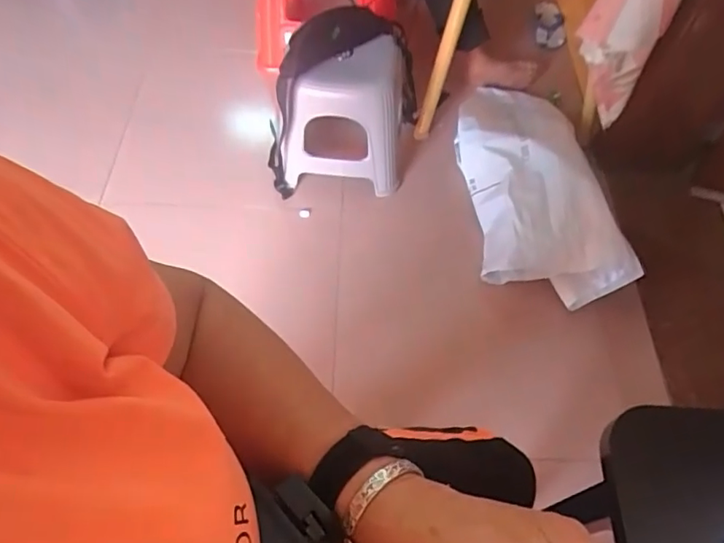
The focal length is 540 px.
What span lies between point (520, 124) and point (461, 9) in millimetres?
381

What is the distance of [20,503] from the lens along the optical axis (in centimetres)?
16.5

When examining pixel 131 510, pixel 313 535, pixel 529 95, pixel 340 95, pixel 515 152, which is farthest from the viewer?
pixel 529 95

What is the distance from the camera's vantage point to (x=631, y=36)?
3.597 ft

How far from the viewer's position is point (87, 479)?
0.183 metres

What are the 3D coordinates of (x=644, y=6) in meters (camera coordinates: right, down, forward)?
(0.531, -0.497, 1.018)

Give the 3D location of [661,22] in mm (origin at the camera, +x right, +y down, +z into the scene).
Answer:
(580, -481, 1046)

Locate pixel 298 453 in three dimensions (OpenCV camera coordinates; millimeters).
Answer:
(-34, 97, 283)

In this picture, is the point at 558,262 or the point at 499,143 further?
the point at 499,143

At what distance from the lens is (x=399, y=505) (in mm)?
255

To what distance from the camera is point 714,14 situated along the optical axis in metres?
1.057

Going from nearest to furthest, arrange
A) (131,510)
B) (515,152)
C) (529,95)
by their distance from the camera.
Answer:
(131,510) < (515,152) < (529,95)

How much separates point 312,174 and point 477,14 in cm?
54.7

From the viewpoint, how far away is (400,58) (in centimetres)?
131.7

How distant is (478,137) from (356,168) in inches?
12.50

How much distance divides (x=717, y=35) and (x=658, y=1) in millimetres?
197

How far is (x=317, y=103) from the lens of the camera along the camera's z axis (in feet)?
3.817

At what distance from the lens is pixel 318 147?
4.162 ft

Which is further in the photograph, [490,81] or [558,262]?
[490,81]

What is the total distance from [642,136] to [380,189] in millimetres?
663

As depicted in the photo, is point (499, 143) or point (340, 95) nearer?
point (340, 95)

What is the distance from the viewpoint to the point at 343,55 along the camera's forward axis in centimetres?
125.7

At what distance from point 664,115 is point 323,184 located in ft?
2.743
